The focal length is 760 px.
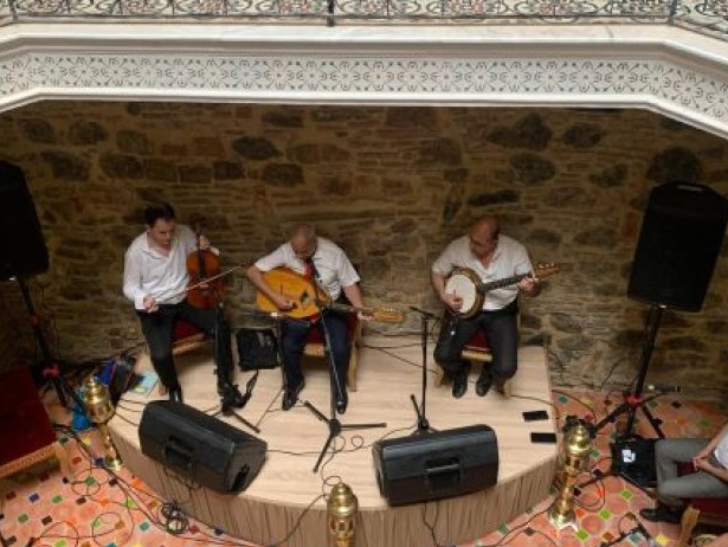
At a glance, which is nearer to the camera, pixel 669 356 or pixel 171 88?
pixel 171 88

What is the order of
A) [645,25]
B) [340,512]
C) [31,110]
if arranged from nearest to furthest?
[645,25] → [340,512] → [31,110]

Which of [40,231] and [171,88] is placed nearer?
[171,88]

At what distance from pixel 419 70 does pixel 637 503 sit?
3.31 m

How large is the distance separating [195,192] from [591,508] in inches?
138

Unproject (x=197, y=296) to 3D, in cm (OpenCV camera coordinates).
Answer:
(-118, 16, 538)

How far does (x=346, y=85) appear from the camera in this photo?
3761 mm

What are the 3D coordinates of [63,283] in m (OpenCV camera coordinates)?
(-2.37, 0.08, 5.99)

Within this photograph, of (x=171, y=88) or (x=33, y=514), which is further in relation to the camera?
(x=33, y=514)

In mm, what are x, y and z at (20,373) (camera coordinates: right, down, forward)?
(-2430, 707, 5389)

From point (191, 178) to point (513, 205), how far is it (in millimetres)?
2268

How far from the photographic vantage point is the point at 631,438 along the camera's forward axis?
5455 mm

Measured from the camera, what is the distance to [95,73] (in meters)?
3.90

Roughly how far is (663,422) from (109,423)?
4.05 metres

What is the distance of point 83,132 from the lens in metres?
5.20

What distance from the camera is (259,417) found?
528cm

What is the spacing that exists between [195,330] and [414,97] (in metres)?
2.59

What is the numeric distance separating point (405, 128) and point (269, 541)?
2.83m

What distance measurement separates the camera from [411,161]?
513 centimetres

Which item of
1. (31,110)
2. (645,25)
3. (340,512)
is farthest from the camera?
(31,110)

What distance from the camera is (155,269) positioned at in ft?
17.0

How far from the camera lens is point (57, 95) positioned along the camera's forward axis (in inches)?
156

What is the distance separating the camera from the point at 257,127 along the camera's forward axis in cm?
509
